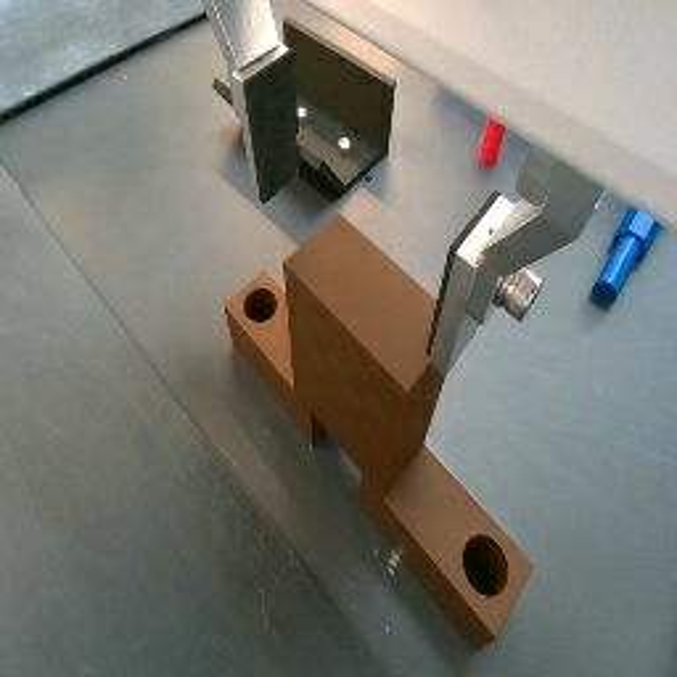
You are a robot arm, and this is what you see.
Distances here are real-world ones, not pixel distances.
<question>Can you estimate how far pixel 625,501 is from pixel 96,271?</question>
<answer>about 34.5 centimetres</answer>
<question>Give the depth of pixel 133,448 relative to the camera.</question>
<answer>about 19.0 centimetres</answer>
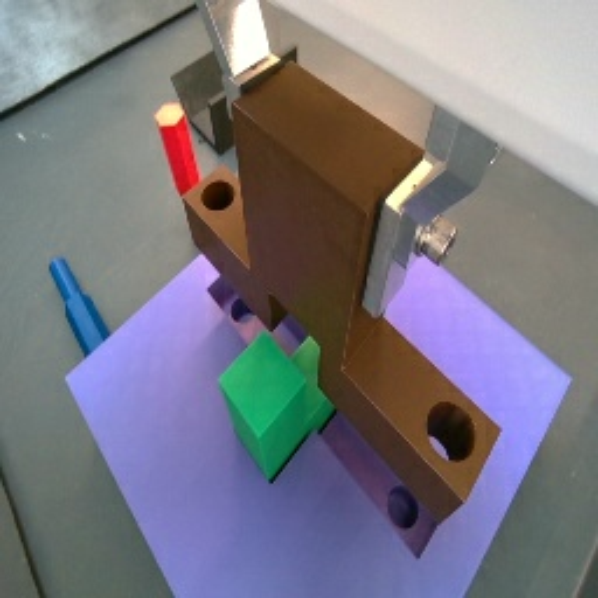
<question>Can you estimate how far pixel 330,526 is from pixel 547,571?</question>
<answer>about 15.1 centimetres</answer>
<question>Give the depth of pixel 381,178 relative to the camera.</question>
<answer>about 11.5 centimetres</answer>
